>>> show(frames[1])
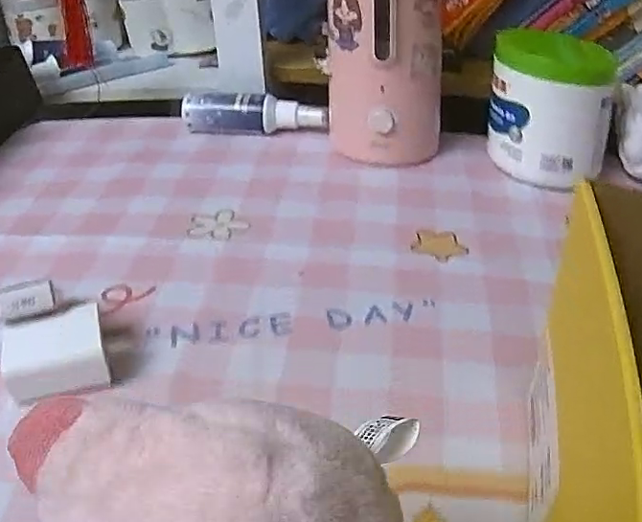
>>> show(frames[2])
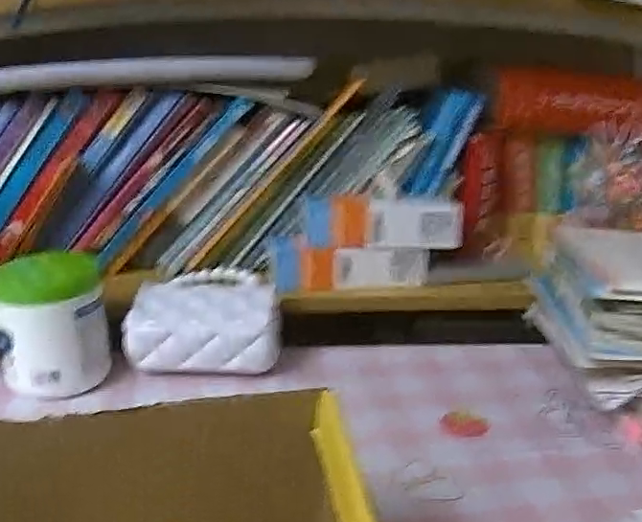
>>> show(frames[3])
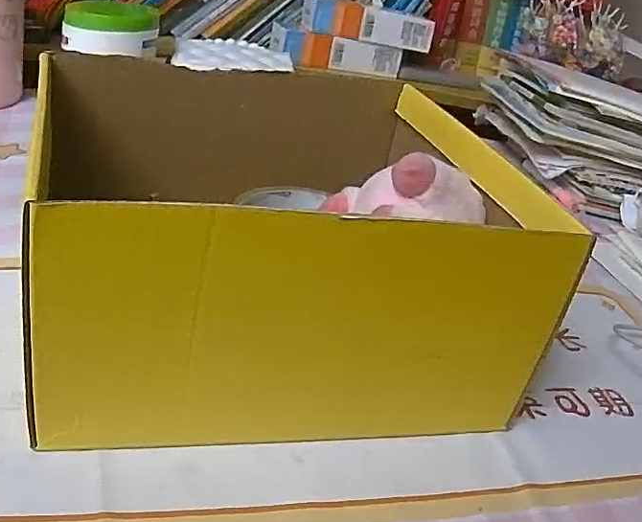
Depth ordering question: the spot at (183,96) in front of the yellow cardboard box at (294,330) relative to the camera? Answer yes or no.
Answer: no
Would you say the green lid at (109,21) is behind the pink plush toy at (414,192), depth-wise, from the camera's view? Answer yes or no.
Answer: yes
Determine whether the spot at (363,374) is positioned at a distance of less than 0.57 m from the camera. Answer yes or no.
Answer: yes
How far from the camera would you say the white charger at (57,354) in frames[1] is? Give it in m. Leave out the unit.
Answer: 0.323
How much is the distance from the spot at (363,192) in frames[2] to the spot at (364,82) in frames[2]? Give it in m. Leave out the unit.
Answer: 0.109
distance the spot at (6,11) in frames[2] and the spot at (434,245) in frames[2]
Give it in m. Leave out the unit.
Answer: 0.437
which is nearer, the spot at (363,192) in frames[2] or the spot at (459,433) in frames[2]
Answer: spot at (459,433) in frames[2]
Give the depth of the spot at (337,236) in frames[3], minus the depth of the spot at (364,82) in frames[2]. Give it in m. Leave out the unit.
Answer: -0.423
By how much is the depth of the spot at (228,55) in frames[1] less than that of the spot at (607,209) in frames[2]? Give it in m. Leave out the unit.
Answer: 0.094
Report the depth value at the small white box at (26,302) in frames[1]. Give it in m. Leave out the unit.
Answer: 0.335
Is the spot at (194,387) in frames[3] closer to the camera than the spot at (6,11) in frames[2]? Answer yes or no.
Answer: yes
